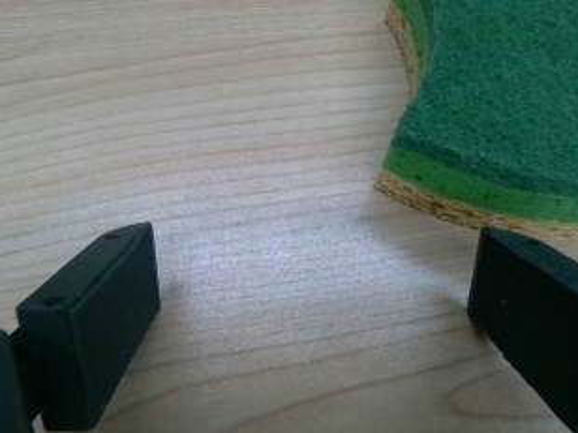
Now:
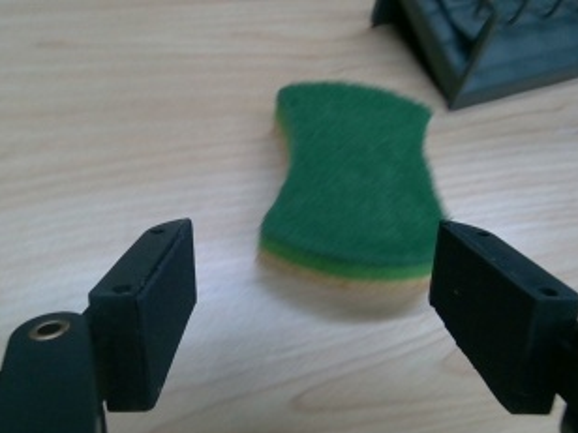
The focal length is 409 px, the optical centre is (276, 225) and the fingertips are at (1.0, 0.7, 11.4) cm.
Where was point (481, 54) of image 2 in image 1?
out of view
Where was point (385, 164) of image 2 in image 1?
out of view
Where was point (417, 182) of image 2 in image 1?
out of view
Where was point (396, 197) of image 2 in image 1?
out of view
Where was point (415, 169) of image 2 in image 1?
out of view
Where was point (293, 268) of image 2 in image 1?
[434, 201]
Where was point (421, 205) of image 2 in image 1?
out of view
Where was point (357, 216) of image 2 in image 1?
[556, 115]
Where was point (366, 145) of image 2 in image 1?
[555, 15]
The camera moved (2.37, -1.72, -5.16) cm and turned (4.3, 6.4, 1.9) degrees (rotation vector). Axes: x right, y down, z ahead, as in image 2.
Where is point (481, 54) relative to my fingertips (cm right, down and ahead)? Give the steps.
In image 1: out of view, so can't triangulate
Depth ≈ 22.4 cm
Right of the camera ≈ 11.4 cm
Down from the camera ≈ -9.5 cm
Offset = (right, down, depth) − fingertips = (11.4, -9.5, 22.4) − (1.0, 0.7, 11.4) = (10.4, -10.2, 11.0) cm
Between the fingers? no
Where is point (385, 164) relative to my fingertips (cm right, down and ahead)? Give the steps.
In image 1: out of view, so can't triangulate
Depth ≈ 17.2 cm
Right of the camera = (x − centre x) × depth / focal length = (385 − 276) × 17.2 / 409 = 4.6 cm
Down from the camera = (y − centre y) × depth / focal length = (164 − 225) × 17.2 / 409 = -2.6 cm
Offset = (right, down, depth) − fingertips = (4.6, -2.6, 17.2) − (1.0, 0.7, 11.4) = (3.6, -3.3, 5.8) cm
Between the fingers? no
